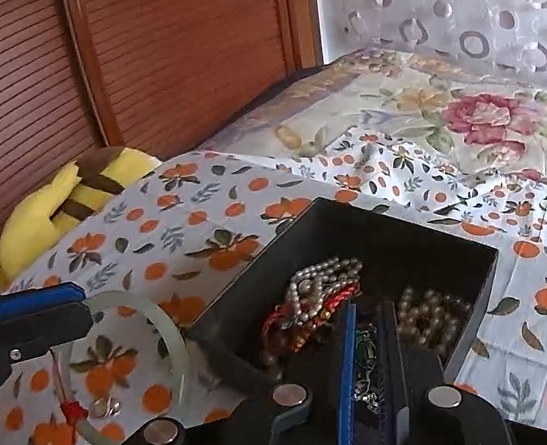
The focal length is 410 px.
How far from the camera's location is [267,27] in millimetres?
1222

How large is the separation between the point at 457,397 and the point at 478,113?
110.2cm

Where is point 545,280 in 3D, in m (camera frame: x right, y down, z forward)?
(0.187, 0.042, 0.241)

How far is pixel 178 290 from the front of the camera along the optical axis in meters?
0.32

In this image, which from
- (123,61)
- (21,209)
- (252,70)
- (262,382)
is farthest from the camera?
(252,70)

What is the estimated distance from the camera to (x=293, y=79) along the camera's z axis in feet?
4.36

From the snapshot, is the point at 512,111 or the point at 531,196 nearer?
the point at 531,196

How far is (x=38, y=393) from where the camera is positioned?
10.40 inches

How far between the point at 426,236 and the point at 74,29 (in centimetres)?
86.2

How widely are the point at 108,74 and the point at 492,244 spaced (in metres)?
0.88

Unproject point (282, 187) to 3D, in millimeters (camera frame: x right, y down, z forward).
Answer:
(9, -34, 402)

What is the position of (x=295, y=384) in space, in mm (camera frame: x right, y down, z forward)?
(4, 34, 84)

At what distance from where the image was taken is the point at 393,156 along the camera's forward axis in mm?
742

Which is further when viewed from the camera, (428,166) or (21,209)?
(428,166)

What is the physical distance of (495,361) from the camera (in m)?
0.21

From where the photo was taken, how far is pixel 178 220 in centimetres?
39.8

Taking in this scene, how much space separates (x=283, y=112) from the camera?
1027 millimetres

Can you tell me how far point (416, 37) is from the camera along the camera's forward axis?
1909 mm

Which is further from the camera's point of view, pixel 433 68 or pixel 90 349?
pixel 433 68

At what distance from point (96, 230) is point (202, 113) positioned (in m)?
0.78

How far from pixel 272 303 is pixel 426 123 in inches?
35.00

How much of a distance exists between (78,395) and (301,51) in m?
1.35

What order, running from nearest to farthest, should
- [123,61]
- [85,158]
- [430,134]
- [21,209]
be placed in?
[21,209] < [85,158] < [123,61] < [430,134]
